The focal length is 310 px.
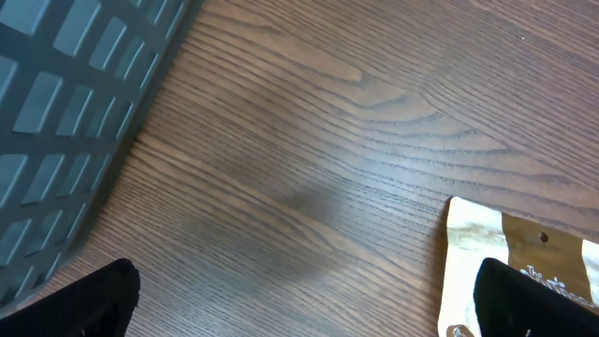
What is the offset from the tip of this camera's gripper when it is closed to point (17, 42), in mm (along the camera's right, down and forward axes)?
(-96, -77, 8)

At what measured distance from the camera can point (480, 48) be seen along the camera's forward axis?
24.1cm

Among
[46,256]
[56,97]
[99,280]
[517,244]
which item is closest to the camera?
[99,280]

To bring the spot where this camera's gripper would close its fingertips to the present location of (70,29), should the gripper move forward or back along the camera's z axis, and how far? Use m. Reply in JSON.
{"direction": "forward", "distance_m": 0.027}

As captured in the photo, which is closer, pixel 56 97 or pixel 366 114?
pixel 56 97

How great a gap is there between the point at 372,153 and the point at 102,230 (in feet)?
0.733

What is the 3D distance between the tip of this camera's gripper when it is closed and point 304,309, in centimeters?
16.5

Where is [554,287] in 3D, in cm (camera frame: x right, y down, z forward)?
(18.6, 8.7, 22.1)

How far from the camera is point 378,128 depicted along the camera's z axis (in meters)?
0.241

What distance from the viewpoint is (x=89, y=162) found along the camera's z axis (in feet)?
0.604

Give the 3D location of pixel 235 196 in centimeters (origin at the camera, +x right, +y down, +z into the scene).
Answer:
(-5.2, 2.1, 24.0)

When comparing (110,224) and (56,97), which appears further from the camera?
(110,224)

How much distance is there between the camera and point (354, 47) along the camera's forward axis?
24.1 centimetres

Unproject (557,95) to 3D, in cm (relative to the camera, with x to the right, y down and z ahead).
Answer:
(20.6, -5.9, 24.1)

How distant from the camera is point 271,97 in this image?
0.790 ft

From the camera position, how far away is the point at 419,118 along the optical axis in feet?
0.791

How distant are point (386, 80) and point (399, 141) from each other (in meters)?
0.049

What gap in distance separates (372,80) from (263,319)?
20.8 cm

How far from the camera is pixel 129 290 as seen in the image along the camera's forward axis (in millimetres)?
88

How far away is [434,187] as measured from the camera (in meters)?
0.241

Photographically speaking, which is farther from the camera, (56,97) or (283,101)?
(283,101)

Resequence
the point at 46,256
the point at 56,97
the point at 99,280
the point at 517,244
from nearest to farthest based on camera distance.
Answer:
the point at 99,280
the point at 56,97
the point at 46,256
the point at 517,244

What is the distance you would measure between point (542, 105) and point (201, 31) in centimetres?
27.9

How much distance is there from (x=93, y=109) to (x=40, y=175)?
0.041m

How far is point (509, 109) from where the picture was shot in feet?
0.791

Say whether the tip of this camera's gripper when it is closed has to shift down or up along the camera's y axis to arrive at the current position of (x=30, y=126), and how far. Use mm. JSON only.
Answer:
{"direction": "up", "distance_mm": 52}

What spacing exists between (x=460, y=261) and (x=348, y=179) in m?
0.101
